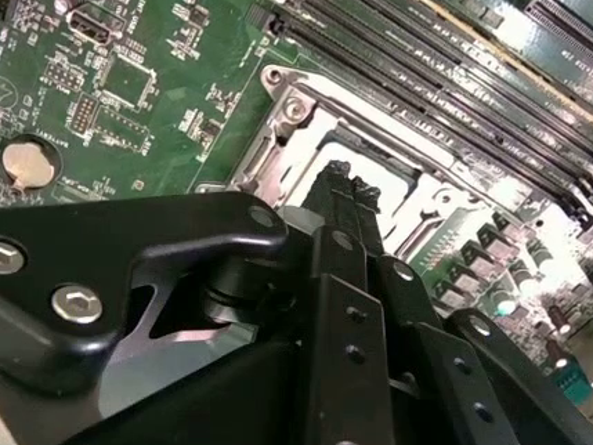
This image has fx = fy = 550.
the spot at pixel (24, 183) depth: 22 cm.
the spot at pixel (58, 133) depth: 21 cm.
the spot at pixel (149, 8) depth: 19 cm.
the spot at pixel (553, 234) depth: 23 cm.
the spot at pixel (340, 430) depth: 7 cm.
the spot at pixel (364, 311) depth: 9 cm.
